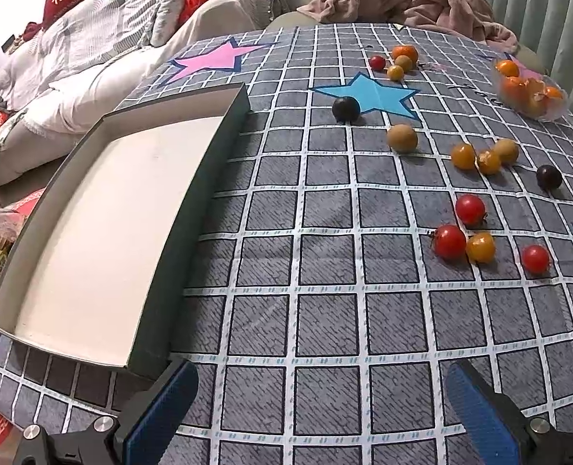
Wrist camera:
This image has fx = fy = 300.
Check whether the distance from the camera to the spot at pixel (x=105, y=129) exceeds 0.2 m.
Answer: Yes.
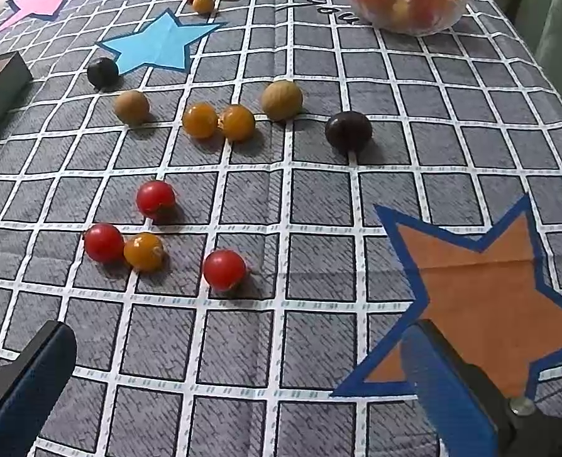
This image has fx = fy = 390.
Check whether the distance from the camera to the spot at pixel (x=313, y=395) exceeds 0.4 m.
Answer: No.
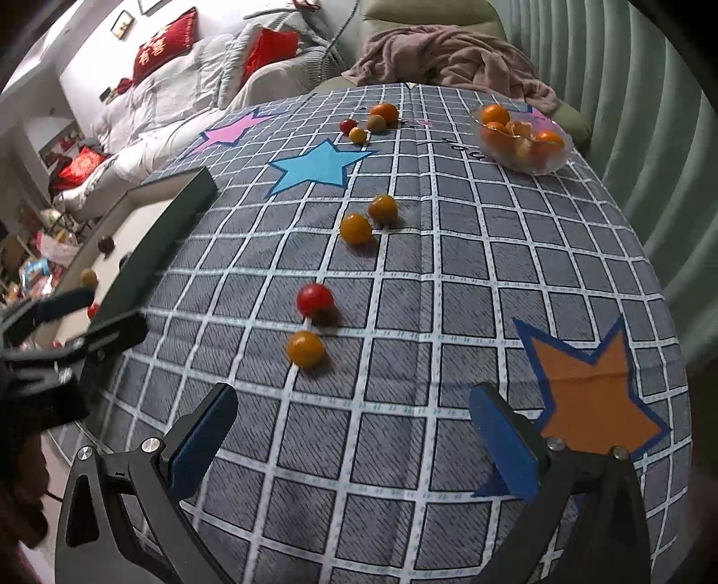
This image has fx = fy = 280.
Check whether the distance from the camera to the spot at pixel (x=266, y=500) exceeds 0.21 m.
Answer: No.
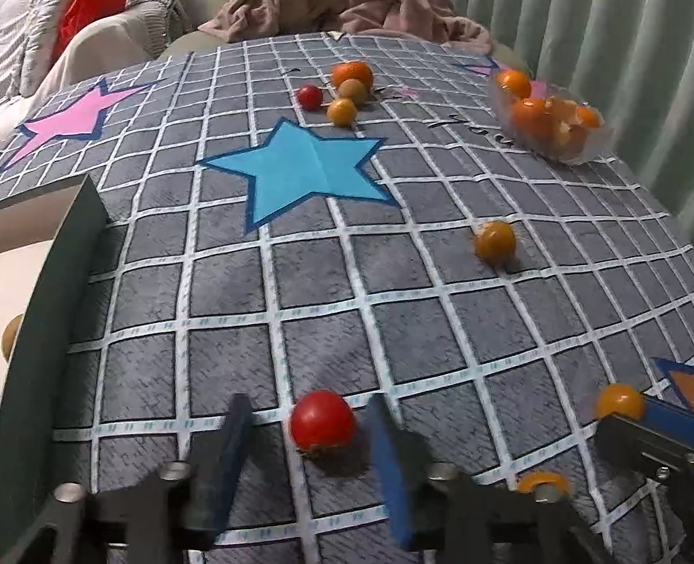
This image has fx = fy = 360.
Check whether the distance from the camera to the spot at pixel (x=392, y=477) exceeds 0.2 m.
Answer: No.
